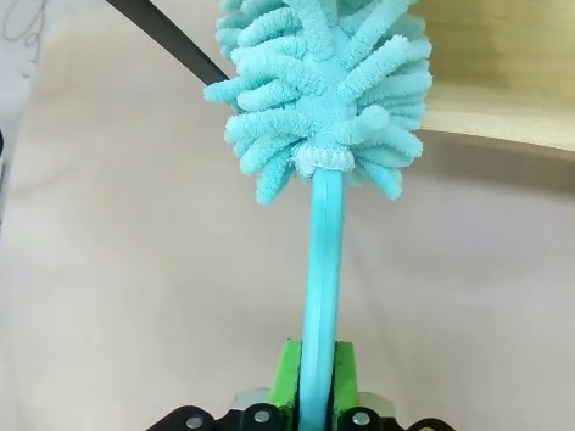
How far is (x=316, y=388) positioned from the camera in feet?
0.375

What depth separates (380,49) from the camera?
111 millimetres

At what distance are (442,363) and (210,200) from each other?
248 mm

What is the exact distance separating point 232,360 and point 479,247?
0.763ft

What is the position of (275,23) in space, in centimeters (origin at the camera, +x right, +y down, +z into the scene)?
(-0.3, -5.4, 11.8)

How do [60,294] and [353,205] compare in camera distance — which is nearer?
[353,205]

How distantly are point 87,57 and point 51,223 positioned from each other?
8.38 inches

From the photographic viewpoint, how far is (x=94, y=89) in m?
0.488

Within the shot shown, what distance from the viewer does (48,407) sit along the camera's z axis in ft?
1.562

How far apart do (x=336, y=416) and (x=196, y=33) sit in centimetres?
42.5

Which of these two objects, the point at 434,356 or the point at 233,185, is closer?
the point at 434,356

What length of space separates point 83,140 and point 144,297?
0.207m

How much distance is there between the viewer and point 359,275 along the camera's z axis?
0.347m

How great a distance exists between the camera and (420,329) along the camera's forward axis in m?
0.324

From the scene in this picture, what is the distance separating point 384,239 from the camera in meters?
0.343

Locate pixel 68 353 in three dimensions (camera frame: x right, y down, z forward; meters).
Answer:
(-0.260, 0.161, 0.466)

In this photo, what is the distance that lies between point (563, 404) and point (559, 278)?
0.099 m

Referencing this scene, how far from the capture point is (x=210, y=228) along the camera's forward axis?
40.5cm

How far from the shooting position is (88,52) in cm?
50.2

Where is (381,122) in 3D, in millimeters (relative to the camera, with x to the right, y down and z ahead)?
(24, -24, 112)

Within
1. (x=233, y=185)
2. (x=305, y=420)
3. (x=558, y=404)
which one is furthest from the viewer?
(x=233, y=185)

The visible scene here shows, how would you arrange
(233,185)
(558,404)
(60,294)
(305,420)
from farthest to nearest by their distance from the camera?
1. (60,294)
2. (233,185)
3. (558,404)
4. (305,420)

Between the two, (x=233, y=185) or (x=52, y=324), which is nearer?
(x=233, y=185)
